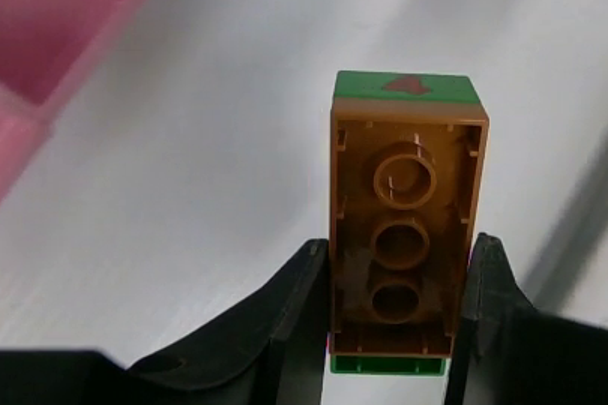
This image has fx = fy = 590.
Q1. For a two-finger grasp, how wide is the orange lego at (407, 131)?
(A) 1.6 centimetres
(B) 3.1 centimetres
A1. B

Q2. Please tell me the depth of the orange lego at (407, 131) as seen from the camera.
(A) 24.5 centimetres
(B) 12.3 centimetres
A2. B

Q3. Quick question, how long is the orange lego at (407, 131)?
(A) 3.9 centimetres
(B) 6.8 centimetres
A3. B

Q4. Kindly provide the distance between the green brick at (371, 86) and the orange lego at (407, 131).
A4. 1.6 centimetres

